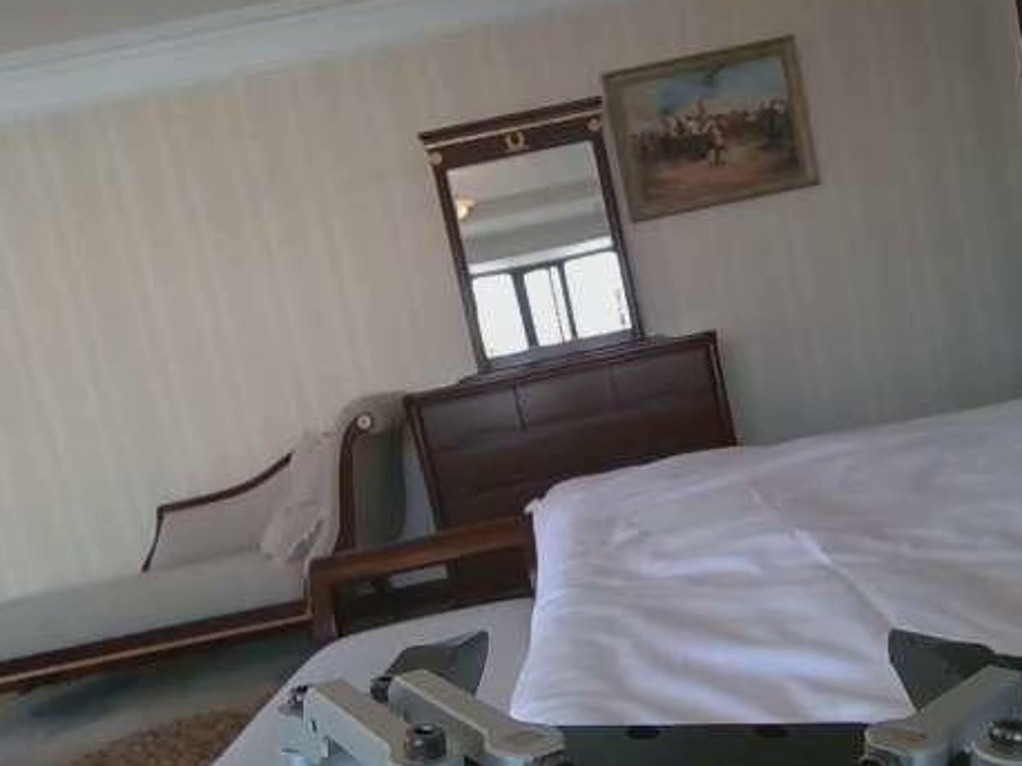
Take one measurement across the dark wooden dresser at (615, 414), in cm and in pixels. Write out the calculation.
Actual span ≈ 112.8 cm
Opposite edges: (422, 463), (723, 388)
Span in pixels = √((723 - 422)² + (463 - 388)²) = 310 px
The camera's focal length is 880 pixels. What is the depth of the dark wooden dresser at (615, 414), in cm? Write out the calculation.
Distance = focal length · actual span / span in pixels = 880 · 112.8 / 310 = 320.2 cm
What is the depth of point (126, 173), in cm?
350.8
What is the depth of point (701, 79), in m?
3.60
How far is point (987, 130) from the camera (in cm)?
371.0
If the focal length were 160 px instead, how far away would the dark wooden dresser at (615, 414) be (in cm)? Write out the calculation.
Distance = focal length · actual span / span in pixels = 160 · 112.8 / 310 = 58.2 cm
